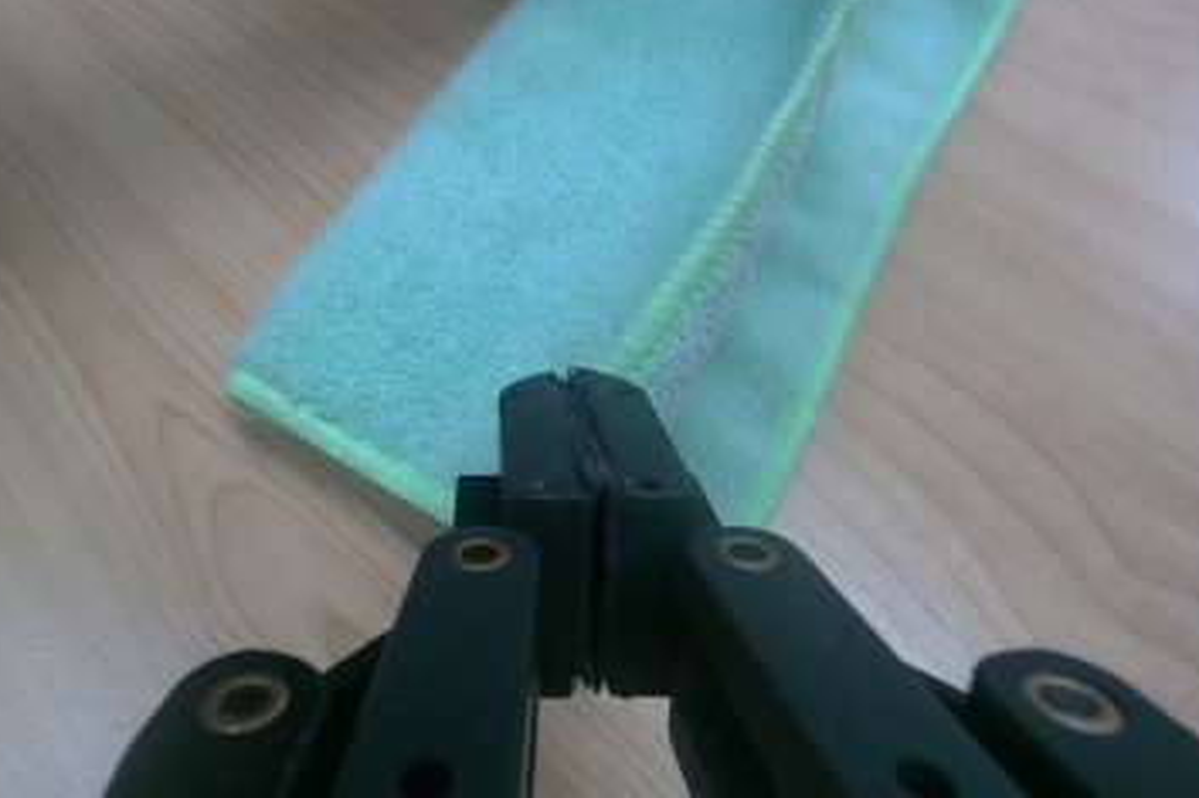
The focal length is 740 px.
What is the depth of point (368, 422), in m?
0.176
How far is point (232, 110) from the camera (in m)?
0.233
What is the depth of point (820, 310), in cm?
17.8
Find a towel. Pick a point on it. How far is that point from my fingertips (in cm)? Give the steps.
Where the fingertips would meet: pixel (559, 432), depth: about 11.2 cm
Towel: pixel (626, 212), depth: about 19.7 cm
Ahead = object depth - fingertip depth = 19.7 - 11.2 = 8.5 cm
Right of the fingertips: about 2.5 cm
Down from the fingertips: about -5.4 cm
Straight-line distance = sqrt(ahead^2 + right^2 + down^2) = sqrt(8.5^2 + 2.5^2 + (-5.4)^2) = 10.4 cm
